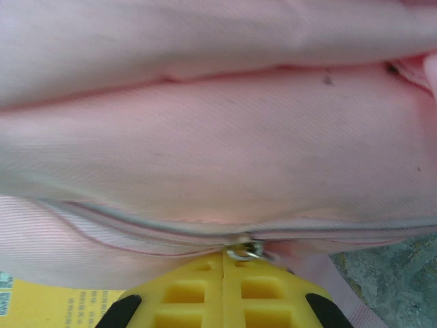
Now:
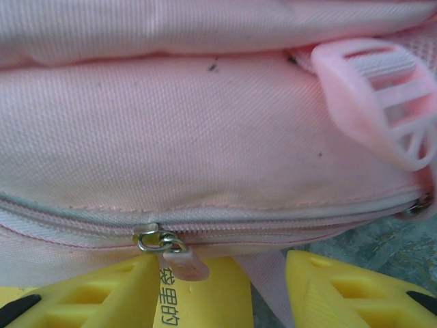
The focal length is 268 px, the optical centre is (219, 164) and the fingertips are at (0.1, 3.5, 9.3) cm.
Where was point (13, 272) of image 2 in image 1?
[87, 277]
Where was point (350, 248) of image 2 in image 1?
[384, 254]
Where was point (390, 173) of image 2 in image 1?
out of view
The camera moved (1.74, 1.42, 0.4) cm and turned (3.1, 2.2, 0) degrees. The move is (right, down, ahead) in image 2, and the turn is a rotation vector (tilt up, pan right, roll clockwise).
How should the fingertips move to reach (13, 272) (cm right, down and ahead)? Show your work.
Match in image 1: (87, 277)
Lens distortion: small
Corrected for the turn = (87, 277) rotated by (-3.1, -2.2, 0) degrees = (70, 297)
Disparity in x = 70 - 13 = 57 px
Pixels from centre = 70 - 219 = -149 px
Depth = (focal length × move right - pixels from centre × move ahead) / disparity = (268 × 1.74 - (-149) × 0.4) / 57 = (466.32 - (-59.6)) / 57 = 525.92 / 57 = 9.2 cm
Right of the camera = (x - centre x) × depth / focal length = (13 - 219) × 9.2 / 268 = -7.1 cm
Down from the camera = (y - centre y) × depth / focal length = (272 - 164) × 9.2 / 268 = 3.7 cm
Offset = (right, down, depth) - fingertips = (-7.1, 3.7, 9.2) - (0.1, 3.5, 9.3) = (-7.2, 0.2, -0.1) cm
Between the fingers? no
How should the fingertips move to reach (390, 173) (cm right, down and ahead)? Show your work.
Match in image 1: out of view, so can't triangulate
Depth ≈ 8.2 cm
Right of the camera = (x - centre x) × depth / focal length = (390 - 219) × 8.2 / 268 = 5.2 cm
Down from the camera = (y - centre y) × depth / focal length = (173 - 164) × 8.2 / 268 = 0.3 cm
Offset = (right, down, depth) - fingertips = (5.2, 0.3, 8.2) - (0.1, 3.5, 9.3) = (5.1, -3.2, -1.1) cm
Between the fingers? no
